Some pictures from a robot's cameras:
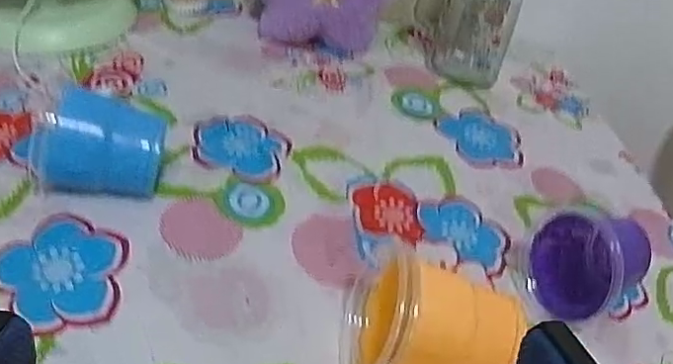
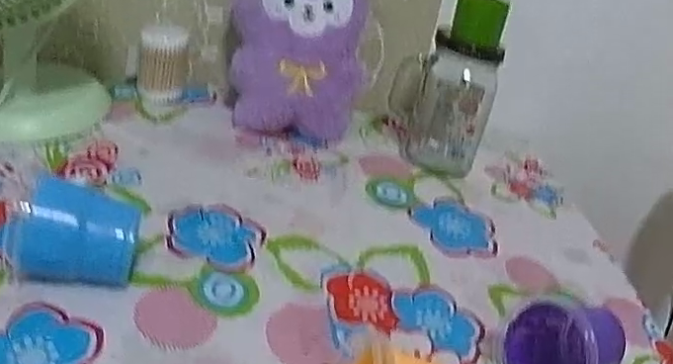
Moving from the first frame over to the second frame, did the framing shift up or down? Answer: Up.
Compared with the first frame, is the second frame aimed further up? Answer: Yes.
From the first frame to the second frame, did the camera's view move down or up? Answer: Up.
